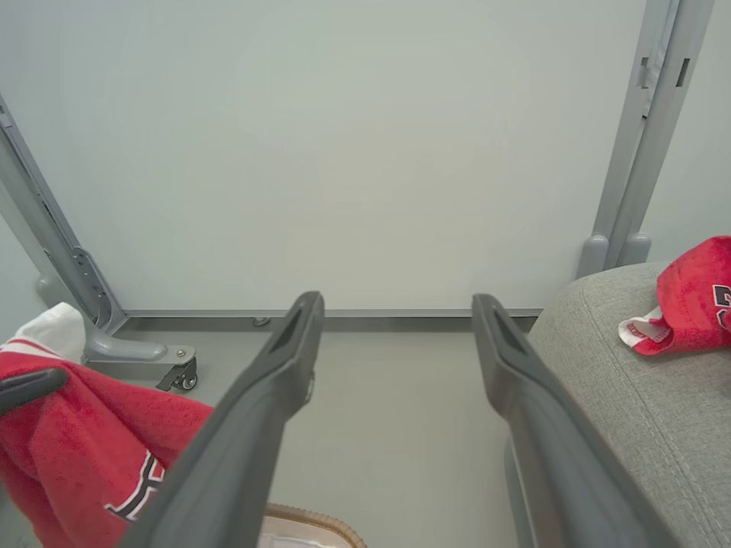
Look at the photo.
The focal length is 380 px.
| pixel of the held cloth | <88, 434> |
